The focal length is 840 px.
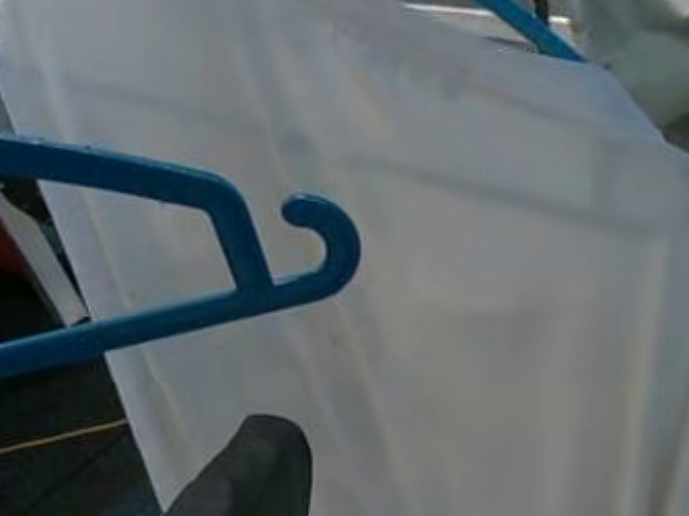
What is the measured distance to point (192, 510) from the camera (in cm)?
8.2

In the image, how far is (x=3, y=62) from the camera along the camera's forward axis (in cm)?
44.1

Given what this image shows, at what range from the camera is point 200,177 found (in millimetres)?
218

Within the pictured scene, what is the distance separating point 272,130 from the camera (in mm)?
363
